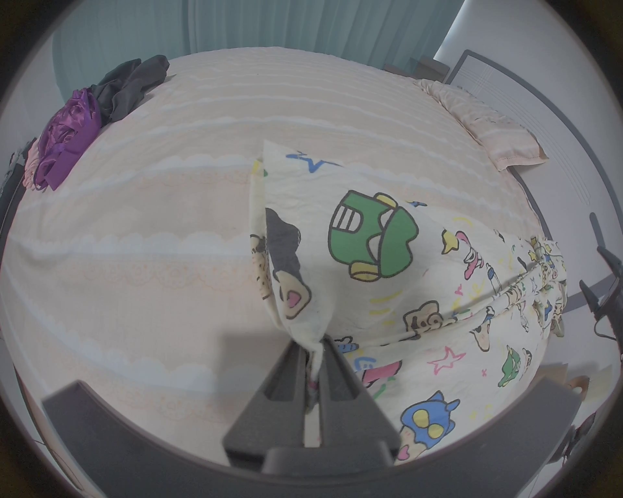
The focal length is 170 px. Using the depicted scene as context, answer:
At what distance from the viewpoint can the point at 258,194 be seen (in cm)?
11.2

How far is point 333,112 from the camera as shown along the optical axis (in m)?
0.19

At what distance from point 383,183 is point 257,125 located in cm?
14.1

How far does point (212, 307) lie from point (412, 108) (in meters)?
0.55

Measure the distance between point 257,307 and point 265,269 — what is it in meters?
0.02

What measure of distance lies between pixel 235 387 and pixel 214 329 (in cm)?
3.3

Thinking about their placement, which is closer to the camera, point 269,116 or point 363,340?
point 363,340

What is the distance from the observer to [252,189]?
0.373 feet

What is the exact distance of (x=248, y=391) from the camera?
66mm

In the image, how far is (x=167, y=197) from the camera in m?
0.10

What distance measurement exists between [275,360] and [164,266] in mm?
85

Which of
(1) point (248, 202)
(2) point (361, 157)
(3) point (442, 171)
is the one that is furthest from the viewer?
(3) point (442, 171)

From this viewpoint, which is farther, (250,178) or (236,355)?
(250,178)

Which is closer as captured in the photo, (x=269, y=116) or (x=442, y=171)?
(x=269, y=116)

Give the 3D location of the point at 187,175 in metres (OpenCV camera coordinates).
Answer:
(-0.100, -0.060, 0.111)

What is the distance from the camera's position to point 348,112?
0.20 m

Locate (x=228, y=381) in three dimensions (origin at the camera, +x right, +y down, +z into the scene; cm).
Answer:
(-4.2, 6.8, 6.7)

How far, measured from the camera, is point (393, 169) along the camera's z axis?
155mm

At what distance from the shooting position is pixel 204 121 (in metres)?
0.14

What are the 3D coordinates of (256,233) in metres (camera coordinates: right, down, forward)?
(-0.033, -0.010, 0.100)

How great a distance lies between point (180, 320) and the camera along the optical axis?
74 millimetres

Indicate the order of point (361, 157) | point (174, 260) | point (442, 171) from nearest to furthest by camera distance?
point (174, 260) < point (361, 157) < point (442, 171)

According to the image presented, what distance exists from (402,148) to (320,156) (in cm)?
12.6
